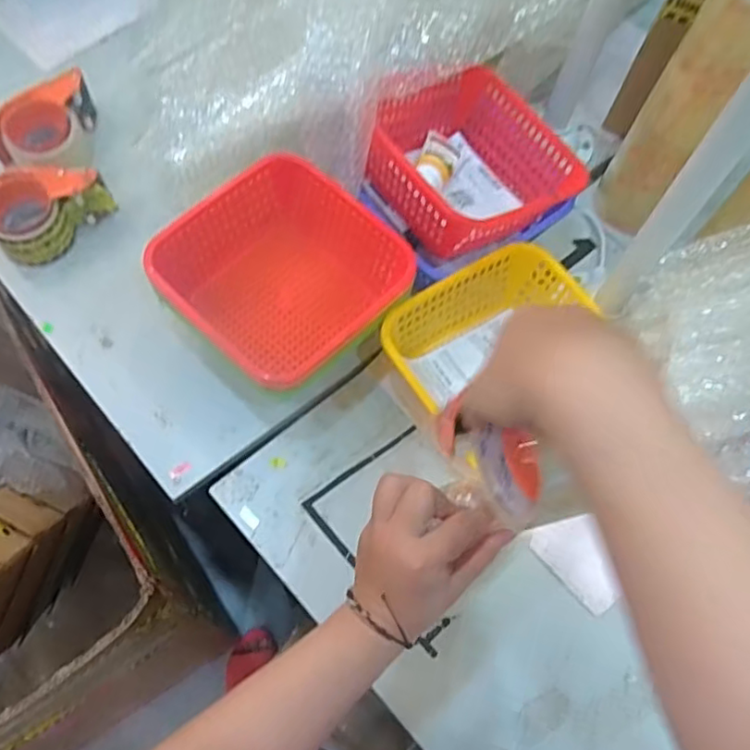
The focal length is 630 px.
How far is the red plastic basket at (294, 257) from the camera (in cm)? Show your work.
Opposite edges: (207, 195), (353, 340)
True span: about 23.3 cm
Span in the image = sqrt((353 - 207)^2 + (340 - 195)^2) = 206 px
Distance = focal length * true span / span in the image = 630 * 23.3 / 206 = 71.3 cm
